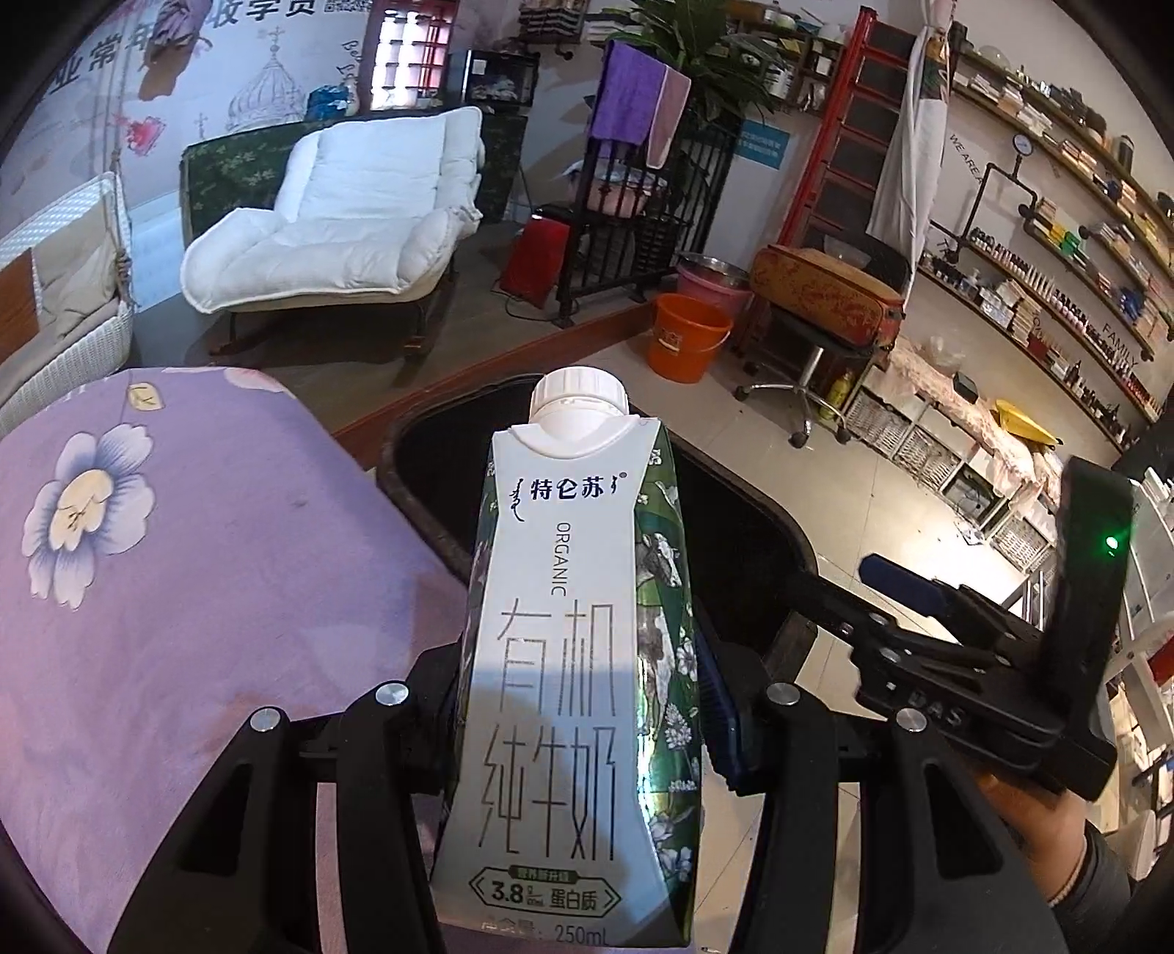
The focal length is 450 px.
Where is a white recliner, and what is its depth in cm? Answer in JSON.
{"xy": [373, 210], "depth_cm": 120.4}
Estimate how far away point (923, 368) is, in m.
1.41
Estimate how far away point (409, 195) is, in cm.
124.3
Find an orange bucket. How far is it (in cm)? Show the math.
Position in the image: (690, 329)
Edge pixels: (653, 329), (716, 351)
Apparent span = sqrt((716 - 653)**2 + (351 - 329)**2) = 67 px
True span ~ 23.7 cm
Depth = focal length * true span / apparent span = 450 * 23.7 / 67 = 159.2 cm
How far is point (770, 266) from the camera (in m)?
1.30
